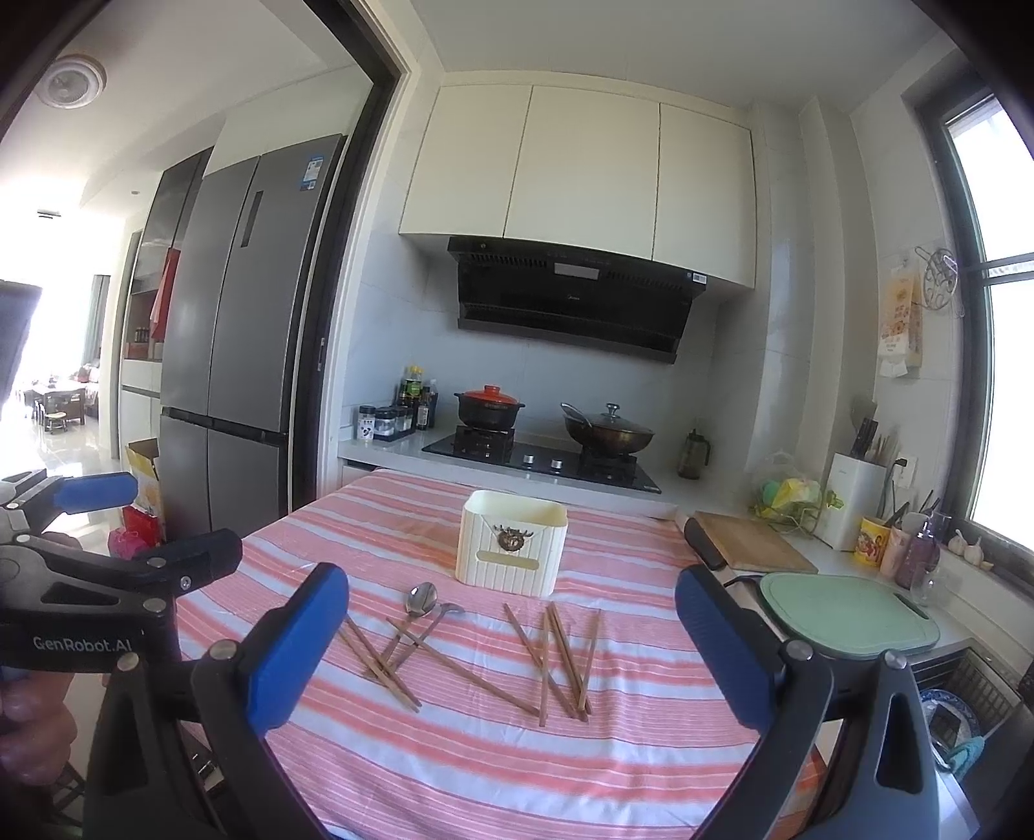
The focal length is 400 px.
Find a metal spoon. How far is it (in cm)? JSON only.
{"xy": [446, 608], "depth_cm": 52.1}
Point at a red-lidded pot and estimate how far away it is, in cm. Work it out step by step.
Location: (490, 409)
Opposite edges: (459, 404), (518, 410)
Size in the image = √((518 − 459)² + (410 − 404)²) = 59 px
Physical size ≈ 20.5 cm
Depth = focal length × physical size ÷ size in the image = 400 × 20.5 ÷ 59 = 139.0 cm
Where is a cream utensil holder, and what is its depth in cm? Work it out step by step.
Location: (511, 537)
Opposite edges: (460, 534), (561, 552)
Size in the image = √((561 − 460)² + (552 − 534)²) = 103 px
Physical size ≈ 15.7 cm
Depth = focal length × physical size ÷ size in the image = 400 × 15.7 ÷ 103 = 61.0 cm
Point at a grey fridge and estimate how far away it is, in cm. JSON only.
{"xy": [253, 231], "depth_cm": 104.5}
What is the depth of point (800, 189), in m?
0.897
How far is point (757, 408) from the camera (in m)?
1.059
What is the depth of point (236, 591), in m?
0.430
